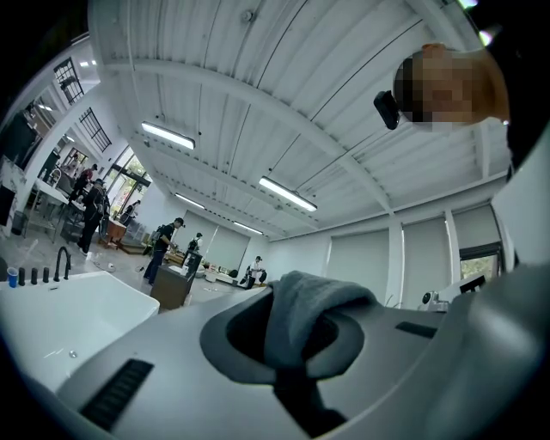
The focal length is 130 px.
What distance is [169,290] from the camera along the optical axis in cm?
140.4

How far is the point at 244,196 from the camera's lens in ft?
11.382

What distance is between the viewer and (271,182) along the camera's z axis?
6.839ft

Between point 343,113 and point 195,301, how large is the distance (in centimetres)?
418.8

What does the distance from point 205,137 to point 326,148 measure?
203.4 centimetres

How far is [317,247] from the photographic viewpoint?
3.565m

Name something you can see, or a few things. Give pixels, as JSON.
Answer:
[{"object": "cloth", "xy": [301, 314]}]

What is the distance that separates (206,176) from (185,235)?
9.038ft

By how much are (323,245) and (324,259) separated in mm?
423

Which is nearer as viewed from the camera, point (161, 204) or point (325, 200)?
point (325, 200)

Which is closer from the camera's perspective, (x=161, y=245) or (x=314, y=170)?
(x=314, y=170)

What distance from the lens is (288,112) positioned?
118.3 cm

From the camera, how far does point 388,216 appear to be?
6.825 feet

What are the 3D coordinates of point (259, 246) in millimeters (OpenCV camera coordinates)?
(-649, 999, 5056)

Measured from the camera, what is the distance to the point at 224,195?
374.5cm

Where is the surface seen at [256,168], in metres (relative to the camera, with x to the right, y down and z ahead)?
(-0.379, -1.011, 2.369)

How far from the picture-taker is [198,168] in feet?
8.282

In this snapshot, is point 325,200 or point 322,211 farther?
point 322,211
